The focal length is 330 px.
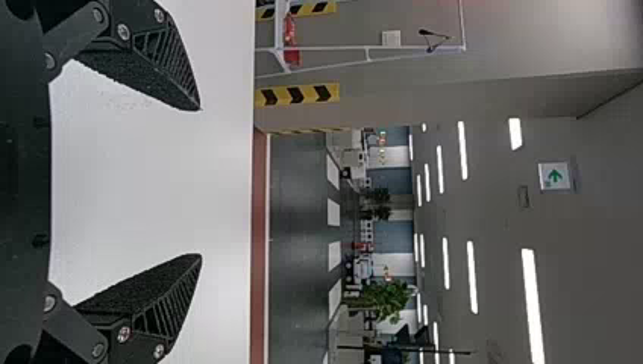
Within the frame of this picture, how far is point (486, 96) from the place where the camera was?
230.5 cm

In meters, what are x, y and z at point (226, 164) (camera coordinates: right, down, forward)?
(-0.159, -0.026, 0.525)

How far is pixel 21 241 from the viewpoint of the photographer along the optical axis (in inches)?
3.75

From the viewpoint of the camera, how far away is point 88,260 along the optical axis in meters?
0.273

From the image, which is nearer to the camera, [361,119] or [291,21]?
[291,21]

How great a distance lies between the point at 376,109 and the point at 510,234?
113.28 inches

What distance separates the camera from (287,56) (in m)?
2.157

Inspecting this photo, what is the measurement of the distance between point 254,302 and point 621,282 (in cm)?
272.6

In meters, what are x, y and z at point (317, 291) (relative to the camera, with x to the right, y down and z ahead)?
(-0.140, 1.805, 5.330)

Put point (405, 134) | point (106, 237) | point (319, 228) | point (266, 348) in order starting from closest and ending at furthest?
point (106, 237)
point (266, 348)
point (319, 228)
point (405, 134)

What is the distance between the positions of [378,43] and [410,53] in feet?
0.754

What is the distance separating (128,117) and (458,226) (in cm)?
734.5

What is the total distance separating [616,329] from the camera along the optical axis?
7.791 feet

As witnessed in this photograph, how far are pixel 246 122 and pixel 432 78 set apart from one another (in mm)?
1834

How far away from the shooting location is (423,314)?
8.798 meters

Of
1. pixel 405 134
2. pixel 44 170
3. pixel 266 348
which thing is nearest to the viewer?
pixel 44 170

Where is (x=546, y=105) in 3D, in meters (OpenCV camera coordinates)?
(1.665, -0.568, 2.468)

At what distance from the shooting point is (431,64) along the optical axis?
2.154 m

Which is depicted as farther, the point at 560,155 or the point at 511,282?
the point at 511,282

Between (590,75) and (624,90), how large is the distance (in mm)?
430

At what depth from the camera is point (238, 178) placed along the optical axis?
573 mm

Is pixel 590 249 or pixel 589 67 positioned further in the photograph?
pixel 590 249

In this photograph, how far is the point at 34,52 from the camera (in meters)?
0.098
